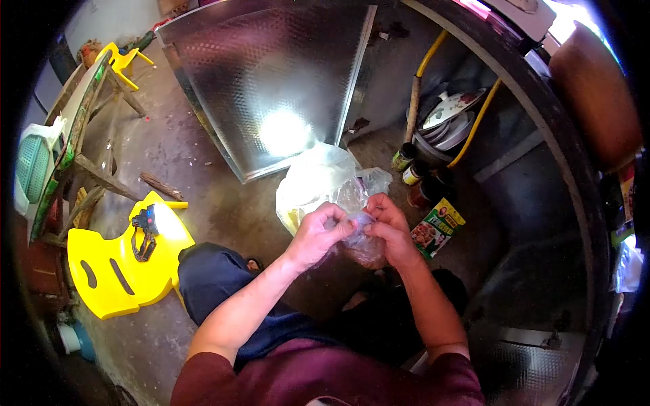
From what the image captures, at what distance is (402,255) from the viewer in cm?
30.0

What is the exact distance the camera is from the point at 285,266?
28.5 cm

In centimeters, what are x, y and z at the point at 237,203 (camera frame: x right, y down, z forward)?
(-39.7, 0.7, 80.8)

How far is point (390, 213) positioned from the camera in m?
0.32

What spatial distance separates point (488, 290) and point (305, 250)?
0.78 metres

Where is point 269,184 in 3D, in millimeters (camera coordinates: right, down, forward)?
(-261, -71, 823)

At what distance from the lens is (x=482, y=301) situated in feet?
1.93

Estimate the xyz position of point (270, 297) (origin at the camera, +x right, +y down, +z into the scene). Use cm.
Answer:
(-9.5, 14.7, 28.5)

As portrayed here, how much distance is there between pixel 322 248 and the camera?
294mm

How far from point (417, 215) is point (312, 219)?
1.798 feet

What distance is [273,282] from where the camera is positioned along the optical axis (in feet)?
0.93

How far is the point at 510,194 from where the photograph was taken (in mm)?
647

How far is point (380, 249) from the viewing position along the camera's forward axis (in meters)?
0.33

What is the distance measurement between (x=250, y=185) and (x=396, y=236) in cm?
70.2

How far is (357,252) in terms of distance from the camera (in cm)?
33.1
